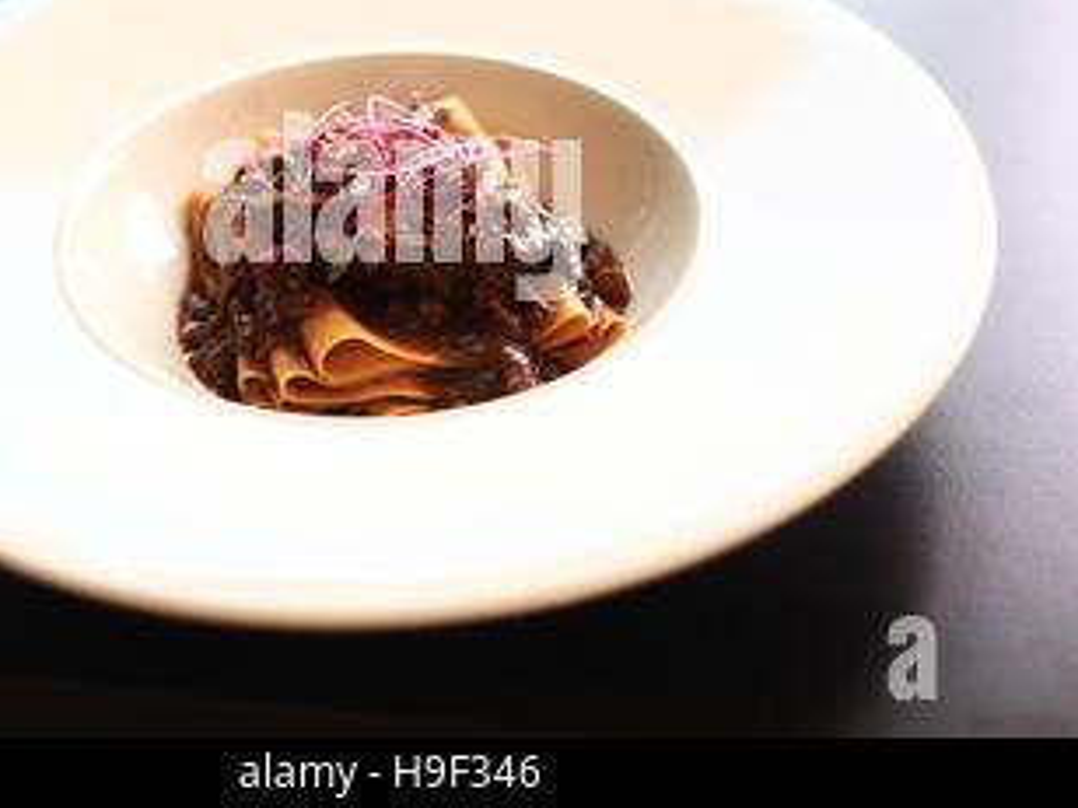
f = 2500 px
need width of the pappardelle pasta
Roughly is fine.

That'd be about 4 inches.

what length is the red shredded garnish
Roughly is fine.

2 inches.

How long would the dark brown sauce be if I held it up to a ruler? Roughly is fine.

Roughly 4 inches.

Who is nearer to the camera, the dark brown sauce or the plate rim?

That's the plate rim.

